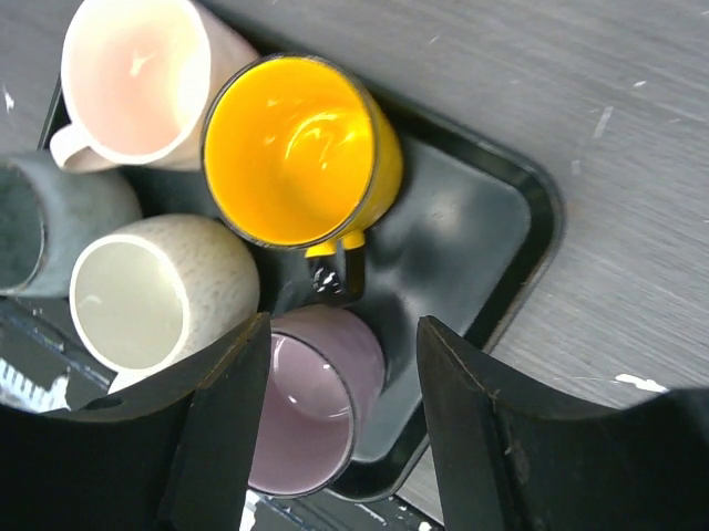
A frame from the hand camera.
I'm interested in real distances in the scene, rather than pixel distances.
Point [659, 22] and point [230, 18] are 9.8 inches apart.
The estimated depth of point [230, 18] from the camera is 11.3 inches.
The Euclidean distance from point [612, 278] to point [348, 479] measures 8.2 inches.
In camera coordinates, point [612, 278] has a depth of 9.6 inches.
Point [371, 70] sits 10.4 inches from the camera.
